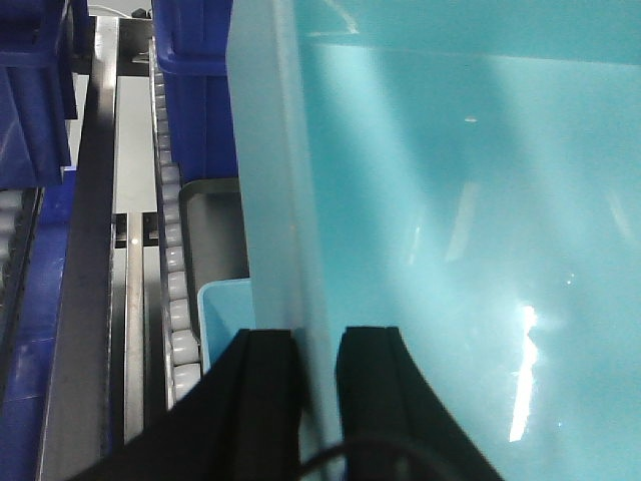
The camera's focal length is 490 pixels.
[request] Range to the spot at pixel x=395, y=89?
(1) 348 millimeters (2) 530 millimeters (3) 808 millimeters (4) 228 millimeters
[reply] 4
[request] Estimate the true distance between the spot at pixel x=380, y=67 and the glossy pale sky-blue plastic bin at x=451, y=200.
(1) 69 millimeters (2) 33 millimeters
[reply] 1
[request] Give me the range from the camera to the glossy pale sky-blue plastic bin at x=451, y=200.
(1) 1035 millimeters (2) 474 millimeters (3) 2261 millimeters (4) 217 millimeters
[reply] 4
